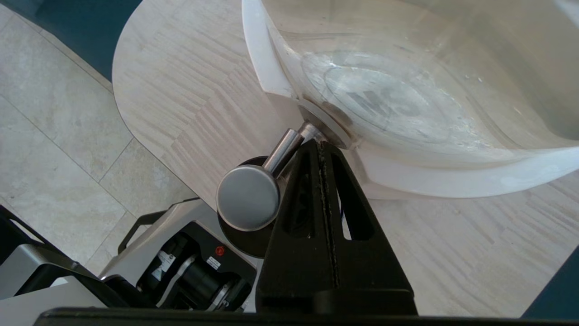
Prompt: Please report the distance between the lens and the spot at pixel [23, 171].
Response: Somewhere near 1370 mm.

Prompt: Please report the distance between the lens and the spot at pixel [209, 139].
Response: Somewhere near 401 mm.

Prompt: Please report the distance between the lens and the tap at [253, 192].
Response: Somewhere near 121 mm.

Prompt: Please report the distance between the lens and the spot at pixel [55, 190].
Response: Somewhere near 1329 mm.

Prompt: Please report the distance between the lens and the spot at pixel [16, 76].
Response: Somewhere near 1435 mm.

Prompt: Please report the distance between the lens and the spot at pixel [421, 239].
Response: Somewhere near 349 mm.

